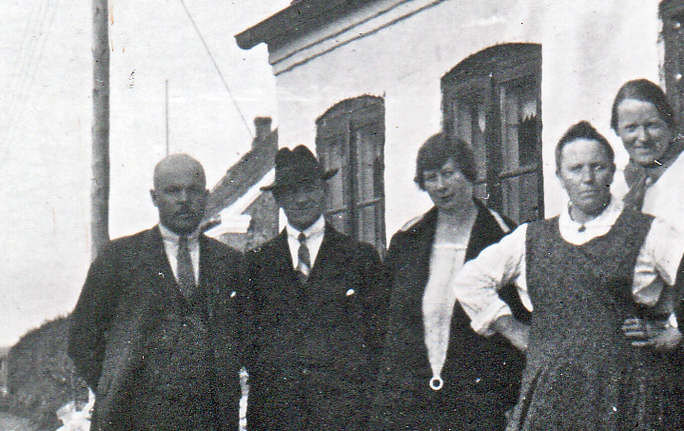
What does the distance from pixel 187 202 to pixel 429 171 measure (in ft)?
3.53

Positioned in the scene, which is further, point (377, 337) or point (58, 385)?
point (58, 385)

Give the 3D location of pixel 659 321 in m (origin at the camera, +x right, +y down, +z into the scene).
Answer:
(1.10, 0.37, 3.17)

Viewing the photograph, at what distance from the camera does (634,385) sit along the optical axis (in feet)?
10.3

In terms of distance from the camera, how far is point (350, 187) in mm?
7294

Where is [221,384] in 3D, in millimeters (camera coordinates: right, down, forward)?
(-523, 733, 4029)

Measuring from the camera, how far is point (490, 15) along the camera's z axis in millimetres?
5592

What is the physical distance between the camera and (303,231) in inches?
167

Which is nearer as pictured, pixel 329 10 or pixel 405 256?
pixel 405 256

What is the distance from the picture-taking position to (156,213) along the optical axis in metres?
4.31

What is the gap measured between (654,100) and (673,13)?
87 cm

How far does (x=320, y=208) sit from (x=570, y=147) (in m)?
1.33

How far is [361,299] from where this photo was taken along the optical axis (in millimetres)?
4134

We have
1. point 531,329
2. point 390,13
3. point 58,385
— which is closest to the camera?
point 531,329

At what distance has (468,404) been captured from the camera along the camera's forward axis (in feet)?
11.8

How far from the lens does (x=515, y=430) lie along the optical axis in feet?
10.9

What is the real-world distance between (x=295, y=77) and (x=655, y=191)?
16.8 ft

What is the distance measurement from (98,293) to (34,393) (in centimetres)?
1467

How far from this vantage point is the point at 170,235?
415 centimetres

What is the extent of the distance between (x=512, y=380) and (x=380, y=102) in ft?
11.7

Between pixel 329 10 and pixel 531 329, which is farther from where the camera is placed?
pixel 329 10

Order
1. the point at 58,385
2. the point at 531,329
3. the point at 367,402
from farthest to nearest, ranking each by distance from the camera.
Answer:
the point at 58,385, the point at 367,402, the point at 531,329

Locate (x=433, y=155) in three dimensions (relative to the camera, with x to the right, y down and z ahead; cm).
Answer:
(38, -25, 381)
